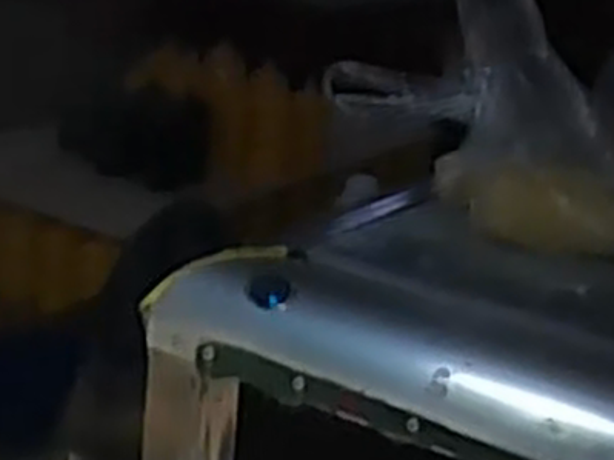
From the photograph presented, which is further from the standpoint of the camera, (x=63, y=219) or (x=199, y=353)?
(x=63, y=219)

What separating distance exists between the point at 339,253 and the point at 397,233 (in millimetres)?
78

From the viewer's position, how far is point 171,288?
84.3cm

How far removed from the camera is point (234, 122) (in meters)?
2.38

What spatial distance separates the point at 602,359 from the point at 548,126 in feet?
0.70

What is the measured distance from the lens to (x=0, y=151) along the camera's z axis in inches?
86.41

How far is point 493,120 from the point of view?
0.90 meters

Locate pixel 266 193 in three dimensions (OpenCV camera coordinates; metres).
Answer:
(-0.073, -0.069, 2.236)

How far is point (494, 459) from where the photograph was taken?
724 millimetres

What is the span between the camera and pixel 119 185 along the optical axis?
210.5 cm

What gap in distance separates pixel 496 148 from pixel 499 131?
14 millimetres

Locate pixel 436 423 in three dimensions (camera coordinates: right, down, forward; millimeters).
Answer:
(80, 120, 743)

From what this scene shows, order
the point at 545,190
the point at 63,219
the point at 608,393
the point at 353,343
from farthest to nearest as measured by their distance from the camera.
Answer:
1. the point at 63,219
2. the point at 545,190
3. the point at 353,343
4. the point at 608,393

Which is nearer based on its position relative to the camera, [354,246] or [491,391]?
[491,391]

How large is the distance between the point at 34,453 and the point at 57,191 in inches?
22.33

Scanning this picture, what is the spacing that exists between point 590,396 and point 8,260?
5.080 feet

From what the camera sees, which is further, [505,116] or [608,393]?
[505,116]

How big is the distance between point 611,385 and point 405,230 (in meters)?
0.27

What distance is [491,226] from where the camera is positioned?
928 mm

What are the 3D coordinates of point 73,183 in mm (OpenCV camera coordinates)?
(-405, -81, 2125)

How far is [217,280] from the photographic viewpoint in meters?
0.83

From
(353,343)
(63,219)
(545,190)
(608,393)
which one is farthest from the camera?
(63,219)

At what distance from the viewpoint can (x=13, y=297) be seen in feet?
6.90
